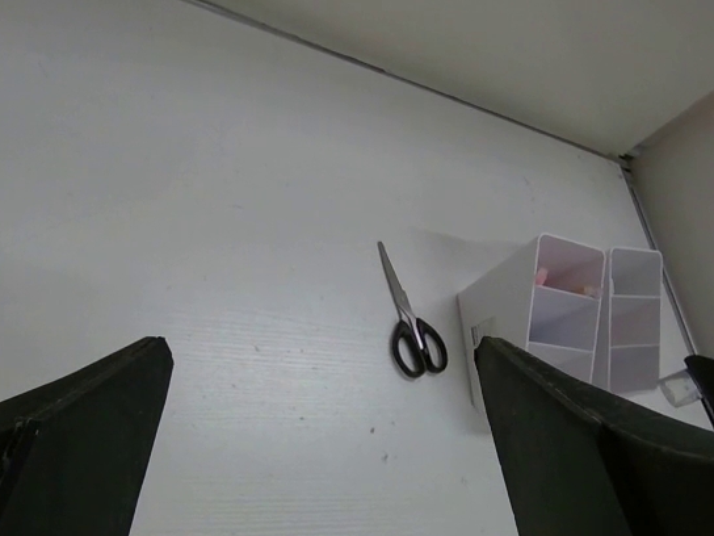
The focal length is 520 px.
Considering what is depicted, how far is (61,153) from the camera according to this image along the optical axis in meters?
0.45

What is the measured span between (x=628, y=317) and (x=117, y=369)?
2.037 feet

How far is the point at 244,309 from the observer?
465 millimetres

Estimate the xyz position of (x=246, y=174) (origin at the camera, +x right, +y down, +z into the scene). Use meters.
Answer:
(-0.115, -0.097, 0.534)

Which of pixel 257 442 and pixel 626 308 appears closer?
pixel 257 442

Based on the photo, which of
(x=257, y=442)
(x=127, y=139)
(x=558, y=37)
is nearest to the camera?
(x=257, y=442)

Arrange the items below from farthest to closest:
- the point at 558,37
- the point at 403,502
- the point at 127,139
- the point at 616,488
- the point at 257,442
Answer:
1. the point at 558,37
2. the point at 127,139
3. the point at 403,502
4. the point at 257,442
5. the point at 616,488

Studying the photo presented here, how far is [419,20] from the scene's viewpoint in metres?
0.68

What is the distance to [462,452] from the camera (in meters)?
0.51

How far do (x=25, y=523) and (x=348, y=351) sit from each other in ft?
1.38

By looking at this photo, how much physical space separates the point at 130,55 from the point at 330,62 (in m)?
0.25

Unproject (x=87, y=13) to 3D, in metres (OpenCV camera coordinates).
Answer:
(-0.278, -0.262, 0.529)

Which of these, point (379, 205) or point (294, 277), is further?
point (379, 205)

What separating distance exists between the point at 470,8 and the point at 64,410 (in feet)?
2.32

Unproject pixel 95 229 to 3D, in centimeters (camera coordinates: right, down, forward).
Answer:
(-22.3, -3.3, 43.0)

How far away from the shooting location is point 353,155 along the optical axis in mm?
623

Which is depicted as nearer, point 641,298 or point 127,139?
point 127,139

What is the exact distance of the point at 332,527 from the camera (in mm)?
413

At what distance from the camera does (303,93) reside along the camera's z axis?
2.067ft

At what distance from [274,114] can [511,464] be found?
535mm

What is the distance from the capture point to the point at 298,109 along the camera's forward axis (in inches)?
24.14

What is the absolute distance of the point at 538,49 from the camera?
0.73 m

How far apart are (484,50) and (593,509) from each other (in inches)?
29.31
